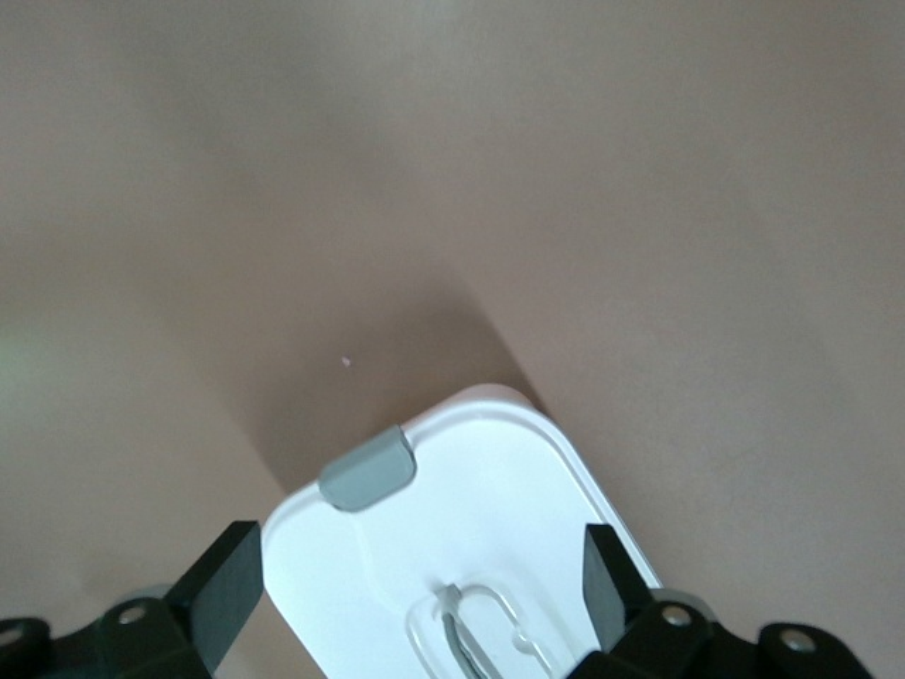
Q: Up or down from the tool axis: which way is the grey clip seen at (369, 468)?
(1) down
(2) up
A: (1)
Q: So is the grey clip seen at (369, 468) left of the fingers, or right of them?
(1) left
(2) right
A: (1)
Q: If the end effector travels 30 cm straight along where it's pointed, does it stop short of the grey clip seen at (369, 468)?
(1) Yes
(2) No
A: (2)
